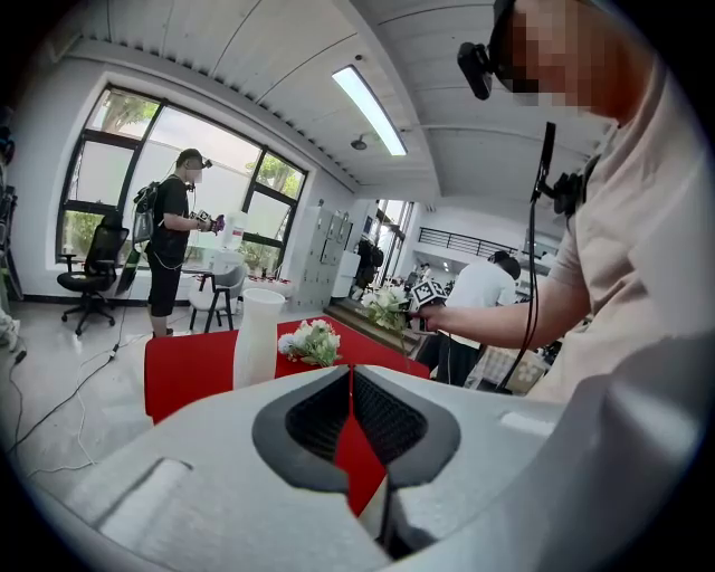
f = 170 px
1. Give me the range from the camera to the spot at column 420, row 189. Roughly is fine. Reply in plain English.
Somewhere near 2.8 metres.
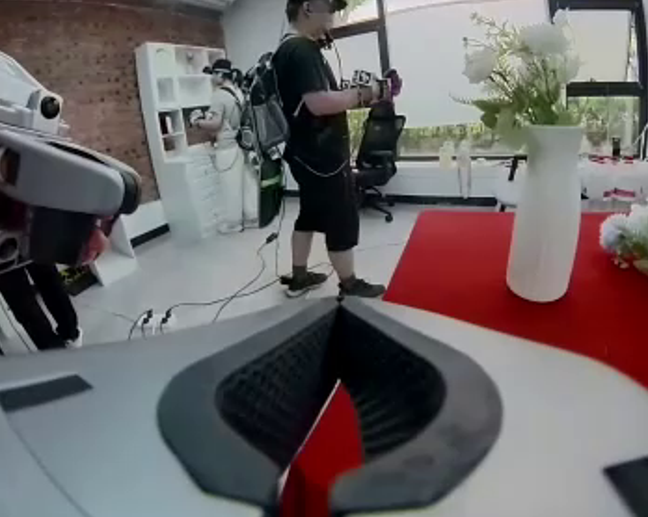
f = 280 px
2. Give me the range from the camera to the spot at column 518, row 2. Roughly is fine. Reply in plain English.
Somewhere near 1.5 metres.
